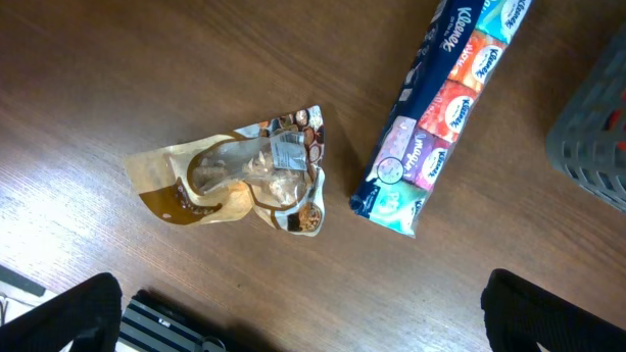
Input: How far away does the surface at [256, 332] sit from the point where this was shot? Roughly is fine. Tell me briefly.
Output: Looks like 42 centimeters.
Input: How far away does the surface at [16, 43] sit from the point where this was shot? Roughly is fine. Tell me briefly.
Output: Looks like 38 centimeters.
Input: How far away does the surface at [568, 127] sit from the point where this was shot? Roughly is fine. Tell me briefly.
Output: Looks like 34 centimeters.
